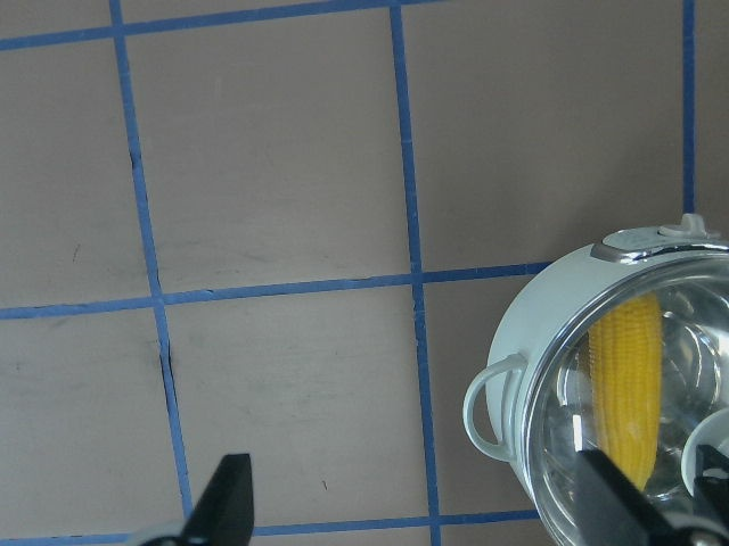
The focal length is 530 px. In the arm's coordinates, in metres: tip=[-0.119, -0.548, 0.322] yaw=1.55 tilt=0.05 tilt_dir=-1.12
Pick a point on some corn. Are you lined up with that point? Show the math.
Corn: pixel (627, 338)
Going straight down, the gripper lands at: (398, 291)
Offset right in the picture ≈ 0.164 m
Offset up in the picture ≈ -0.020 m
Picture right, in the arm's axes = (cos(yaw), sin(yaw)) = (cos(1.55), sin(1.55)) = (0.021, 1.000)
Picture up, in the arm's axes = (-sin(yaw), cos(yaw)) = (-1.000, 0.021)
Move = offset right × picture right + offset up × picture up = 0.164 × (0.021, 1.000) + (-0.020) × (-1.000, 0.021) = (0.023, 0.164) m
Target = tip + move = (-0.119, -0.548) + (0.023, 0.164) = (-0.096, -0.384) m
Distance to move = √(0.023² + 0.164²) = 0.166 m
Lined up (within 0.02 m)? 0.166 ≥ 0.02, so no
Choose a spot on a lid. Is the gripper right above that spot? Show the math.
Lid: pixel (623, 386)
Going straight down, the gripper lands at: (398, 291)
Offset right in the picture ≈ 0.165 m
Offset up in the picture ≈ -0.057 m
Picture right, in the arm's axes = (cos(yaw), sin(yaw)) = (cos(1.55), sin(1.55)) = (0.021, 1.000)
Picture up, in the arm's axes = (-sin(yaw), cos(yaw)) = (-1.000, 0.021)
Move = offset right × picture right + offset up × picture up = 0.165 × (0.021, 1.000) + (-0.057) × (-1.000, 0.021) = (0.060, 0.164) m
Target = tip + move = (-0.119, -0.548) + (0.060, 0.164) = (-0.059, -0.384) m
Distance to move = √(0.060² + 0.164²) = 0.175 m
Lined up (within 0.02 m)? 0.175 ≥ 0.02, so no
